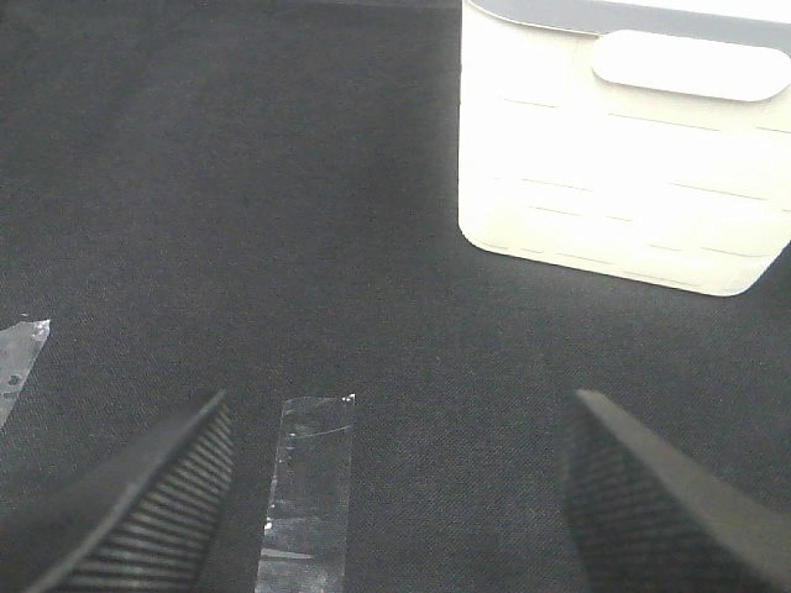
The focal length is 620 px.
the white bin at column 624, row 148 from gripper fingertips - 27.5 centimetres
